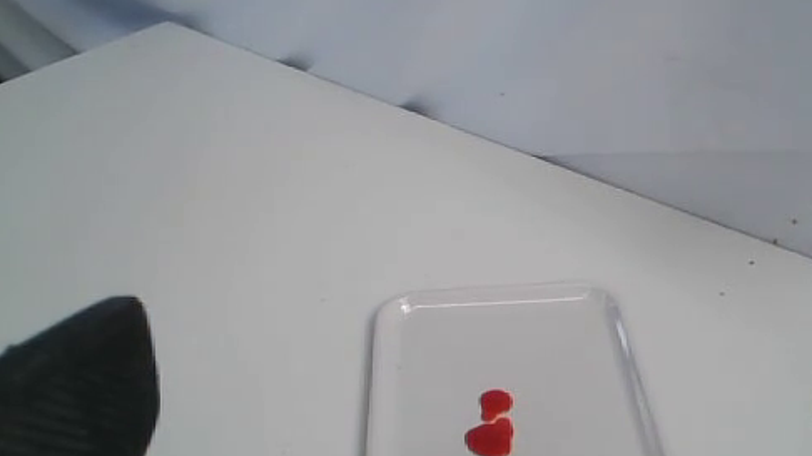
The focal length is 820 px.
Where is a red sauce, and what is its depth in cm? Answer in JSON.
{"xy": [490, 438], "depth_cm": 55.5}
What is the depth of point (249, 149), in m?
0.870
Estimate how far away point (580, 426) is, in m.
0.564
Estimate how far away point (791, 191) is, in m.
0.695
